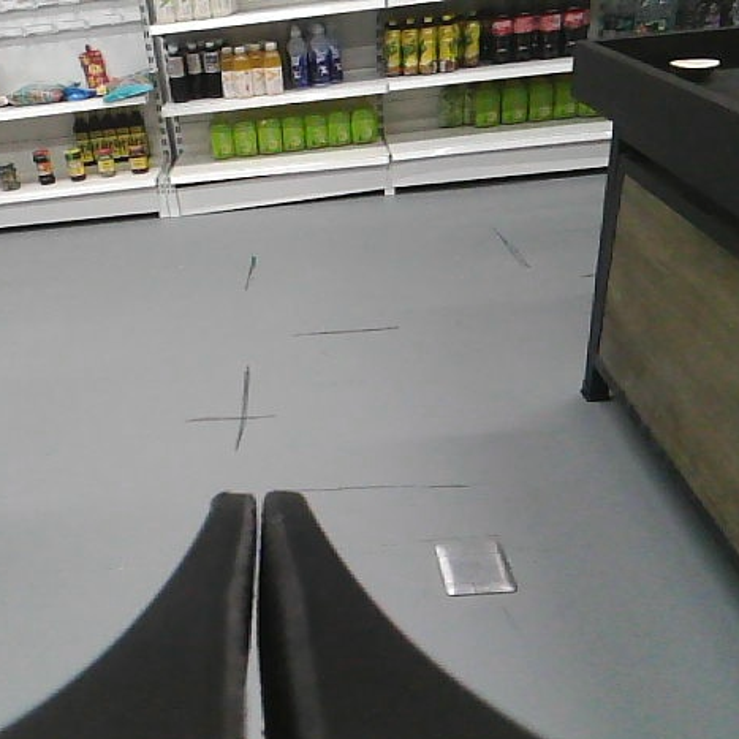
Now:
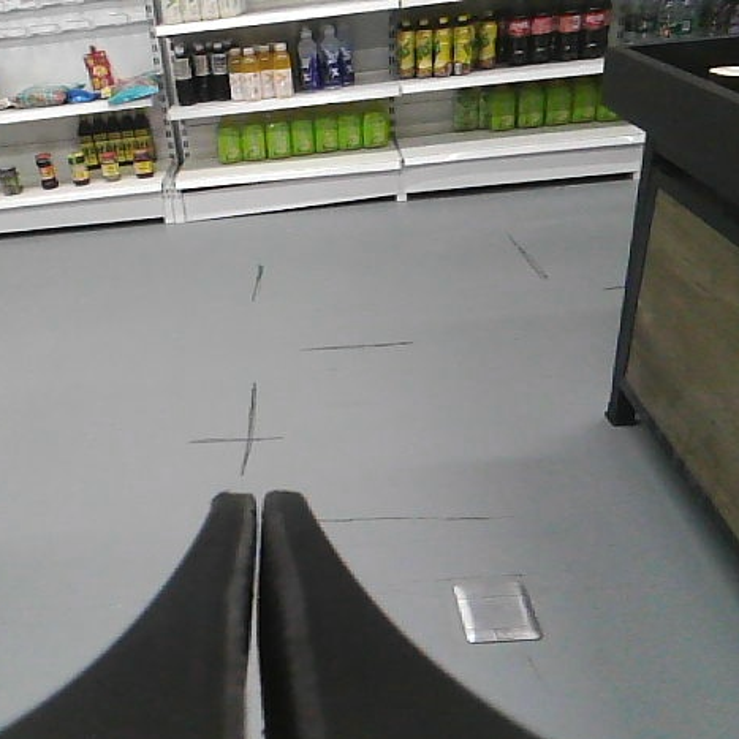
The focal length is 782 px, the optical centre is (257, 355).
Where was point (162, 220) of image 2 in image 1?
[157, 215]
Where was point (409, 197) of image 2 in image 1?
[397, 190]
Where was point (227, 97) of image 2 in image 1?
[219, 94]
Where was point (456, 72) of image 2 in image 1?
[441, 69]
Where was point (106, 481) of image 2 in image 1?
[108, 457]
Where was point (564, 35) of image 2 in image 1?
[545, 34]
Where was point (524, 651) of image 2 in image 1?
[500, 602]
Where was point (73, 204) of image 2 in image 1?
[70, 199]
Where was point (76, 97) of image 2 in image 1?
[72, 95]
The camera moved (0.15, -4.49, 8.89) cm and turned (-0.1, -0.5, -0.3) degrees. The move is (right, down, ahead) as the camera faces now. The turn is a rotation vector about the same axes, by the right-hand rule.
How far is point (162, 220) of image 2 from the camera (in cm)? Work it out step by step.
Same point in image 1: (157, 215)
Lens distortion: small
Corrected for the turn = (157, 215) rotated by (0.1, 0.5, 0.3) degrees = (165, 213)
Disparity in y = 213 − 220 = -7 px, too small to triangulate
Depth ≈ 327.2 cm
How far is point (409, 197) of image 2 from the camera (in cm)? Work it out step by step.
Same point in image 1: (397, 190)
Lens distortion: small
Corrected for the turn = (397, 190) rotated by (0.1, 0.5, 0.3) degrees = (405, 189)
Disparity in y = 189 − 197 = -8 px, too small to triangulate
Depth ≈ 316.6 cm
